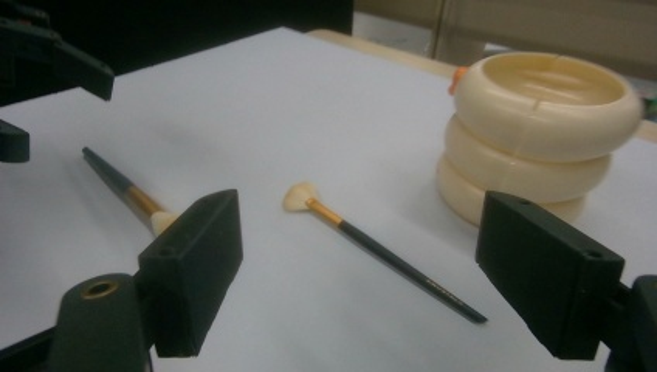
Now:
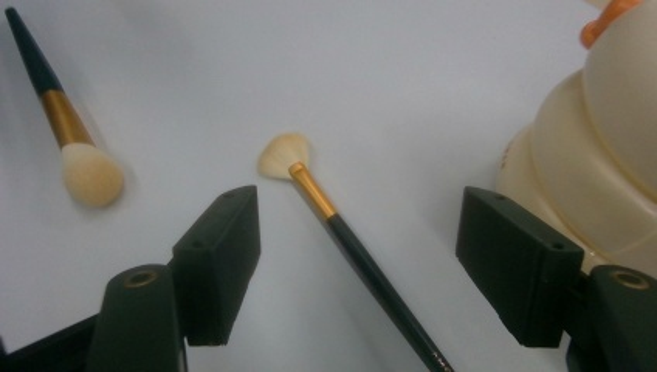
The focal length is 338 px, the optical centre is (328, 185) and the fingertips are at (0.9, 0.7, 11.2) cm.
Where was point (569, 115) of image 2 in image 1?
[457, 131]
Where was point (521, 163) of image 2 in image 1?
[447, 169]
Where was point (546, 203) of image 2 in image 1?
[469, 184]
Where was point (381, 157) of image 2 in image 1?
[363, 187]
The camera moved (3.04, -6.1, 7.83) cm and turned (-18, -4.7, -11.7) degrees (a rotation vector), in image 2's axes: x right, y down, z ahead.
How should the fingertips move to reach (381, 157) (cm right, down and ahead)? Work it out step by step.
In image 1: (363, 187)
Lens distortion: small
Without the rotation = (363, 187) rotated by (18, 4.7, 11.7) degrees = (404, 88)
Parallax in y = 88 - 157 = -69 px
Pixels from centre = 88 - 185 = -97 px
Depth = (focal length * move down - pixels from centre * move ahead) / parallax = (338 * (-6.1) - (-97) * 7.83) / (-69) = (-2061.8 - (-759.51)) / (-69) = -1302.29 / (-69) = 18.9 cm
Right of the camera = (x - centre x) * depth / focal length = (381 - 328) * 18.9 / 338 = 3.0 cm
Down from the camera = (y - centre y) * depth / focal length = (157 - 185) * 18.9 / 338 = -1.6 cm
From the fingertips = (right, down, depth) - fingertips = (3.0, -1.6, 18.9) - (0.9, 0.7, 11.2) = (2.1, -2.3, 7.7) cm
Between the fingers? no
